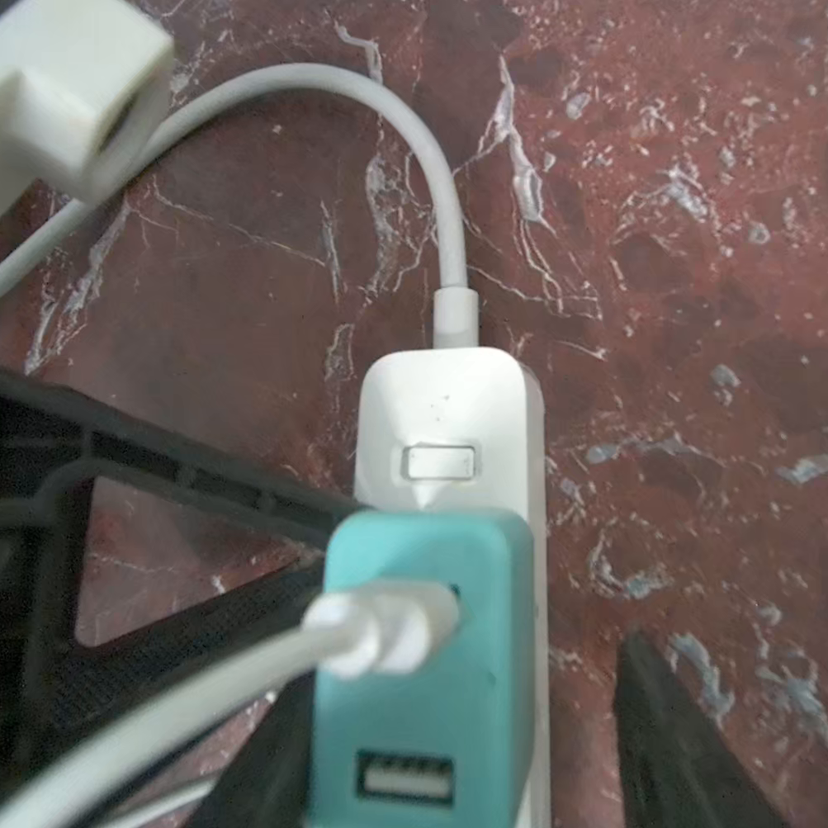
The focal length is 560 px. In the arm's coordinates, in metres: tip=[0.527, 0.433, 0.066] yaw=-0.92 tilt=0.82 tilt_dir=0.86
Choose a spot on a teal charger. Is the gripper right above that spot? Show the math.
Teal charger: at (427, 738)
Where the gripper would land: (479, 658)
Error right in the image: about -0.001 m
Error up in the image: about -0.004 m
Image right, in the arm's axes = (cos(yaw), sin(yaw)) = (cos(-0.92), sin(-0.92)) = (0.606, -0.796)
Image up, in the arm's axes = (-sin(yaw), cos(yaw)) = (0.796, 0.606)
Move = error right * image right + error up * image up = -0.001 * (0.606, -0.796) + (-0.004) * (0.796, 0.606) = (-0.004, -0.002) m
Target = tip + move = (0.527, 0.433) + (-0.004, -0.002) = (0.523, 0.431) m
Length of the move = sqrt((-0.004)^2 + (-0.002)^2) = 0.004 m
Lined up (within 0.02 m)? 0.004 < 0.02, so yes
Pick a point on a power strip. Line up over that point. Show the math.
Power strip: at (449, 404)
Where the gripper would land: (479, 658)
Error right in the image: about -0.011 m
Error up in the image: about 0.045 m
Image right, in the arm's axes = (cos(yaw), sin(yaw)) = (cos(-0.92), sin(-0.92)) = (0.606, -0.796)
Image up, in the arm's axes = (-sin(yaw), cos(yaw)) = (0.796, 0.606)
Move = error right * image right + error up * image up = -0.011 * (0.606, -0.796) + 0.045 * (0.796, 0.606) = (0.029, 0.036) m
Target = tip + move = (0.527, 0.433) + (0.029, 0.036) = (0.556, 0.469) m
Length of the move = sqrt(0.029^2 + 0.036^2) = 0.046 m
Already lined up (within 0.02 m)? 0.046 >= 0.02, so no
